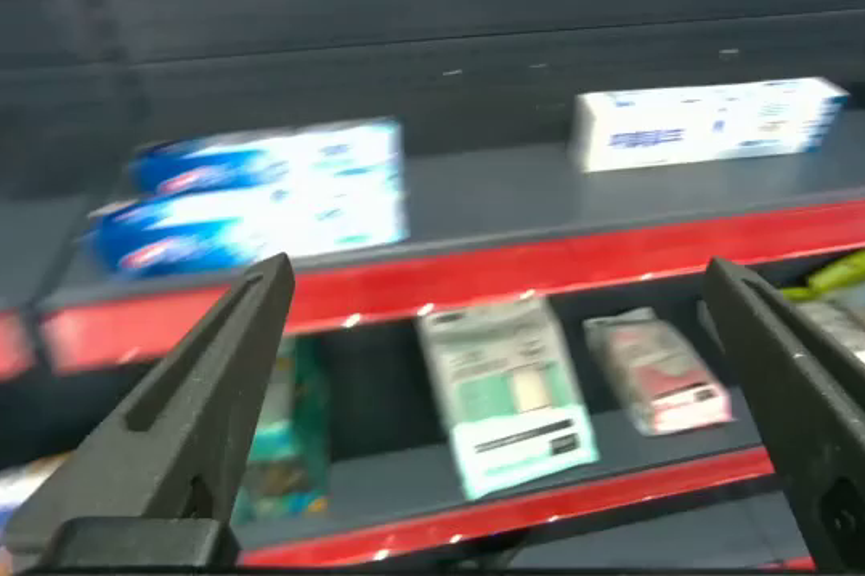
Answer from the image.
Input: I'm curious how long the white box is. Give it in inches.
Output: 8.5
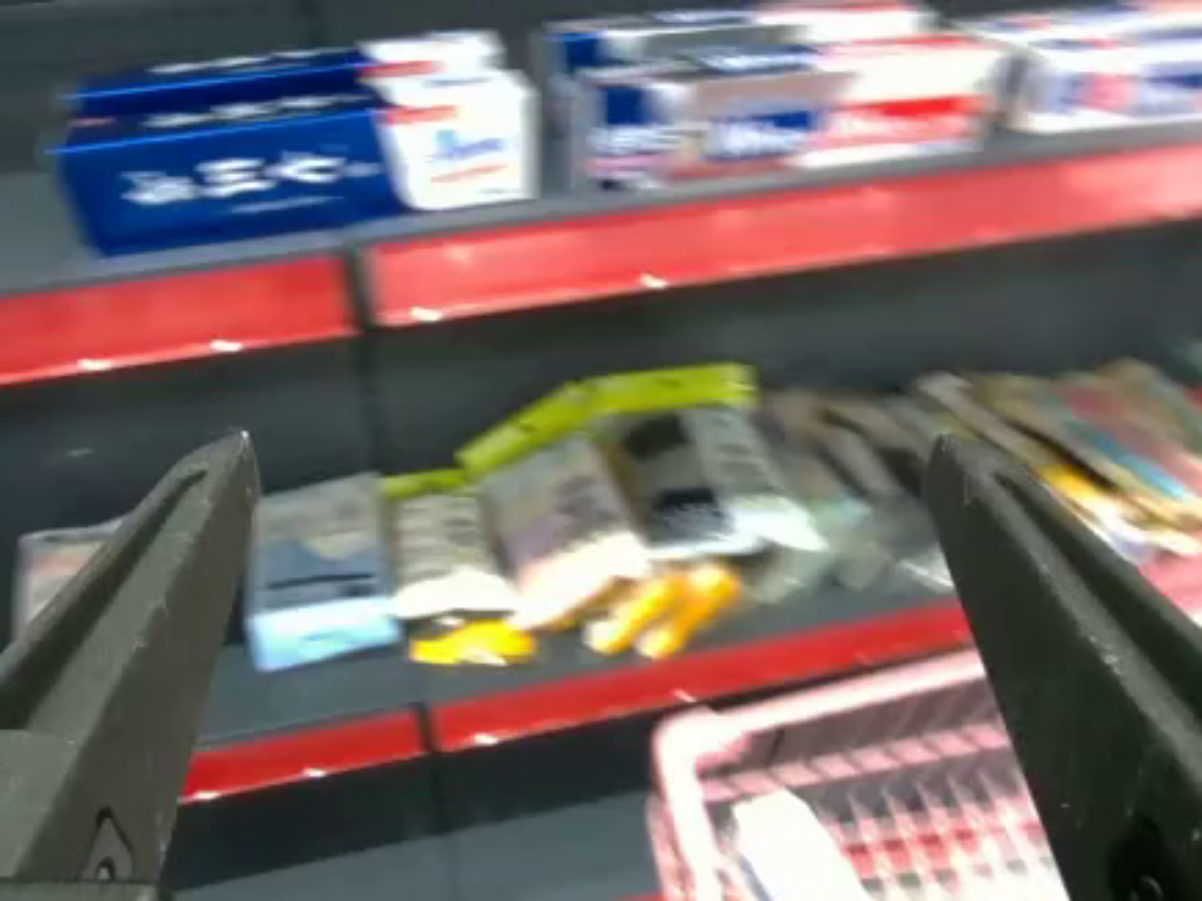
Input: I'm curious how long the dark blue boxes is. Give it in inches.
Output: 8.9
